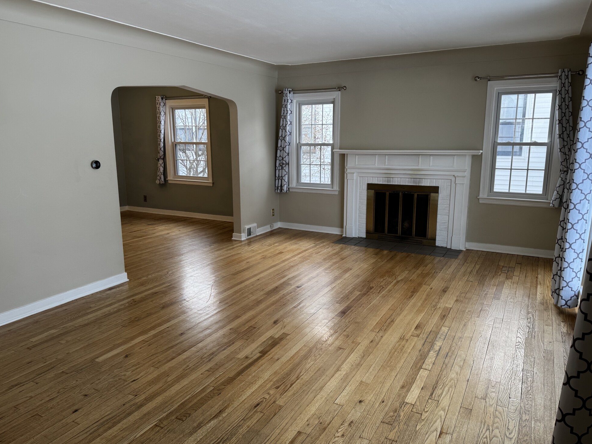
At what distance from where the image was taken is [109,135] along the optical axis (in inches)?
164

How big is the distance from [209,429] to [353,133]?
4910 mm

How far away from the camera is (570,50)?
4793 mm

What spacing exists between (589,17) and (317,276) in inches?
138

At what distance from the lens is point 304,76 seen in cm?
646

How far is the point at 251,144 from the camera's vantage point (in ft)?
20.6

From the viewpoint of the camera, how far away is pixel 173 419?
2.27m

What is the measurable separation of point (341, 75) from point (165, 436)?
5.37 meters

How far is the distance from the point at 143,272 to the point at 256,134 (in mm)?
2765

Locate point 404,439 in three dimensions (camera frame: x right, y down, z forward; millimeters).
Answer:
(544, 1095, 2123)

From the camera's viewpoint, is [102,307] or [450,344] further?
[102,307]

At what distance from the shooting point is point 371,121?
6.11 meters

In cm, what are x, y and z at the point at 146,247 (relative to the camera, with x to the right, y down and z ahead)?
(-210, 36, 588)

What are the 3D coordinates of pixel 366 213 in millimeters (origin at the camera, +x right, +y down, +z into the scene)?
(1053, -129, 6254)

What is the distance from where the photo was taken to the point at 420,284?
14.4 ft

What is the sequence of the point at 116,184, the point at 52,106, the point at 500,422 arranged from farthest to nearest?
1. the point at 116,184
2. the point at 52,106
3. the point at 500,422

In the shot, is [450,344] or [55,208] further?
[55,208]

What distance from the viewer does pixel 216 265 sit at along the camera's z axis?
16.6ft

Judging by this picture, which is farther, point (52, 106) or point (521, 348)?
point (52, 106)

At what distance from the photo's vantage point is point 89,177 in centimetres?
401

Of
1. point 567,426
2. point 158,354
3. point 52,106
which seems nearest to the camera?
point 567,426

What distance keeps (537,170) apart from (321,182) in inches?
117

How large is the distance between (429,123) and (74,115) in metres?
4.30
